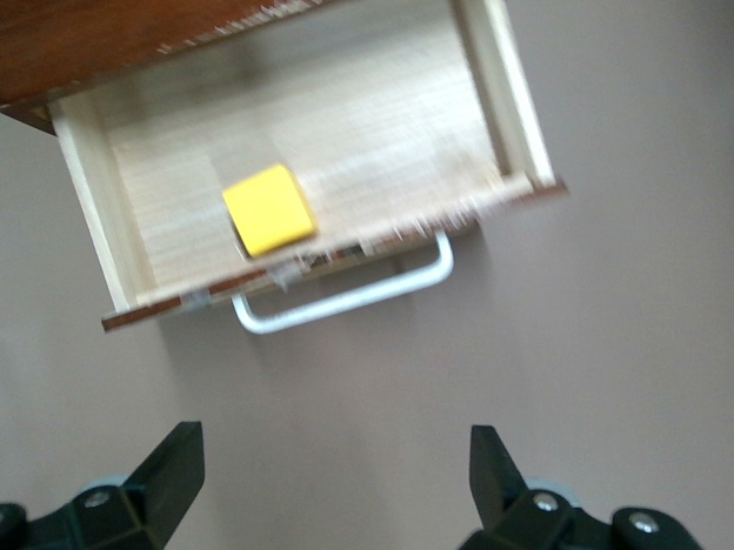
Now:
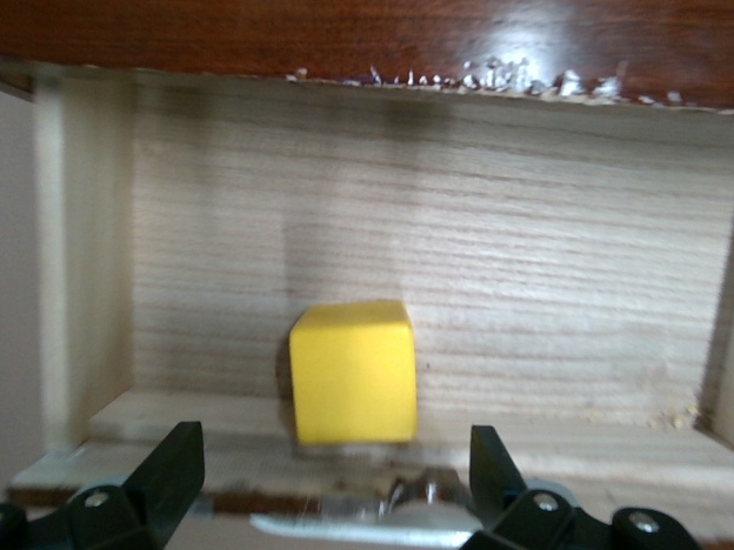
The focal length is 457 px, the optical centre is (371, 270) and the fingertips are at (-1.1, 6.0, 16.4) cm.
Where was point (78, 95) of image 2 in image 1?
[74, 120]
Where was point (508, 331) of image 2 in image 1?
[364, 169]
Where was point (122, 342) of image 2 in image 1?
[144, 263]
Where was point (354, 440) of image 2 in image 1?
[279, 242]
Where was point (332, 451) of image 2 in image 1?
[272, 257]
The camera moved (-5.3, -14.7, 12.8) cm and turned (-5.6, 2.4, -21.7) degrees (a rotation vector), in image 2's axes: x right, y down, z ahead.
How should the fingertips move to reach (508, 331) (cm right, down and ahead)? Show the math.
In image 1: (364, 169)
Lens distortion: small
Corrected for the turn = (364, 169) rotated by (5.6, -2.4, 21.7) degrees = (392, 123)
Shift in y = 123 - 331 = -208 px
Pixels from centre = 123 - 270 = -147 px
Depth = (focal length * move down - pixels from centre * move ahead) / shift = (457 * (-14.7) - (-147) * 12.8) / (-208) = (-6717.9 - (-1881.6)) / (-208) = -4836.3 / (-208) = 23.3 cm
Right of the camera = (x - centre x) * depth / focal length = (508 - 371) * 23.3 / 457 = 7.0 cm
Down from the camera = (y - centre y) * depth / focal length = (331 - 270) * 23.3 / 457 = 3.1 cm
From the fingertips = (right, down, depth) - fingertips = (7.0, 3.1, 23.3) - (-1.1, 6.0, 16.4) = (8.1, -2.9, 6.9) cm
Between the fingers? no
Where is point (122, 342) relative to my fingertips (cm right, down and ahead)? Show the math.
In image 1: (144, 263)
Lens distortion: small
Corrected for the turn = (144, 263) rotated by (5.6, -2.4, 21.7) degrees = (144, 128)
Shift in y = 128 - 342 = -214 px
Pixels from centre = 128 - 270 = -142 px
Depth = (focal length * move down - pixels from centre * move ahead) / shift = (457 * (-14.7) - (-142) * 12.8) / (-214) = (-6717.9 - (-1817.6)) / (-214) = -4900.3 / (-214) = 22.9 cm
Right of the camera = (x - centre x) * depth / focal length = (122 - 371) * 22.9 / 457 = -12.5 cm
Down from the camera = (y - centre y) * depth / focal length = (342 - 270) * 22.9 / 457 = 3.6 cm
From the fingertips = (right, down, depth) - fingertips = (-12.5, 3.6, 22.9) - (-1.1, 6.0, 16.4) = (-11.4, -2.4, 6.5) cm
Between the fingers? no
